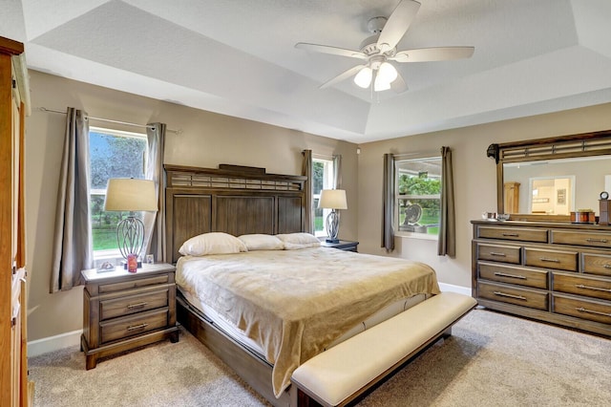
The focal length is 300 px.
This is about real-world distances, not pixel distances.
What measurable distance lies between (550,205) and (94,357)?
5.16 meters

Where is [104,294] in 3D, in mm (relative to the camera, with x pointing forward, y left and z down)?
(2525, 1707, 774)

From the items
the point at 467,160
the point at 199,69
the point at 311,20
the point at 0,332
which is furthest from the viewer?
the point at 467,160

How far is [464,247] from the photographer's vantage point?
4.50 metres

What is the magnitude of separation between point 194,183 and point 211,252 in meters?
0.91

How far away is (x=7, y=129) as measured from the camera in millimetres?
1076

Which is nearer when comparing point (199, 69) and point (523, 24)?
point (523, 24)

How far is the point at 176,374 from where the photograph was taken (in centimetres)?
238

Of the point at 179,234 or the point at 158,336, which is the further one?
the point at 179,234

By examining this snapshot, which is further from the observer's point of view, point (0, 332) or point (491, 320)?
point (491, 320)

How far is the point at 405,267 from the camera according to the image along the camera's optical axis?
112 inches

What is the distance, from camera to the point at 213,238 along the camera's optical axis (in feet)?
11.2

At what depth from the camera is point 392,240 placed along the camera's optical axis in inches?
207

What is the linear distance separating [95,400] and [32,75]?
9.18 feet

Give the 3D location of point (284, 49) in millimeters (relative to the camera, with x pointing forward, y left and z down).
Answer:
(2965, 205, -1537)

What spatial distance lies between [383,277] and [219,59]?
2654 millimetres

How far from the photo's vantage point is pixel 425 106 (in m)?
4.16

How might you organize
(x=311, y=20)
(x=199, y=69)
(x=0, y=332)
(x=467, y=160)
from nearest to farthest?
(x=0, y=332)
(x=311, y=20)
(x=199, y=69)
(x=467, y=160)

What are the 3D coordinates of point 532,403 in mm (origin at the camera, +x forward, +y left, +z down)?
(2029, -1548, 1365)

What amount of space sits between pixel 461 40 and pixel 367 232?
3.63m

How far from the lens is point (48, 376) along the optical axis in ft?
7.65

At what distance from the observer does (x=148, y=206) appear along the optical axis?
2820 mm

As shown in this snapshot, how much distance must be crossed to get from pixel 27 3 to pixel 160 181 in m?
1.71
